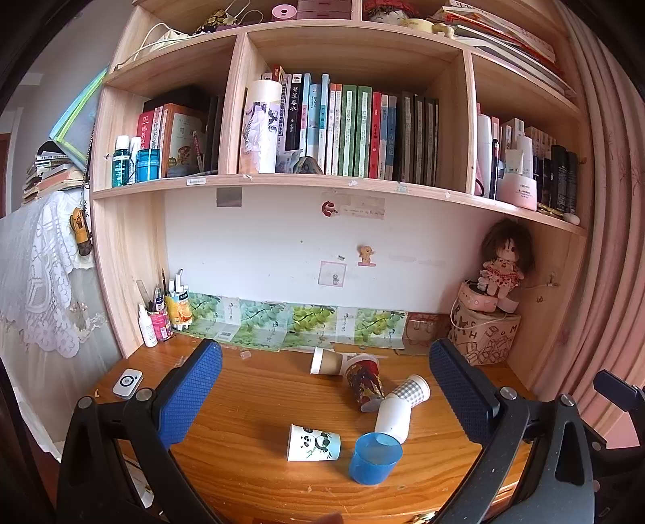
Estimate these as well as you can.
In camera coordinates, the brown cup at pixel (x=329, y=360) has a depth of 56.1 centimeters.
Between the checked cup at pixel (x=410, y=389) and the doll at pixel (x=502, y=270), the object deeper in the scene is the doll.
Measured from the camera, pixel (x=430, y=122) is 41.8 centimeters away.
The estimated depth of the printed box at pixel (x=483, y=334) from the camera is 56.7 centimeters.
Of the wooden desk at pixel (x=250, y=455) and the pen holder at pixel (x=159, y=318), the camera is closer to the wooden desk.
Ranking pixel (x=489, y=371) and pixel (x=417, y=423) by depth, the farther comes out as pixel (x=489, y=371).
Measured from the camera, pixel (x=403, y=259) is 67.2 centimeters away.
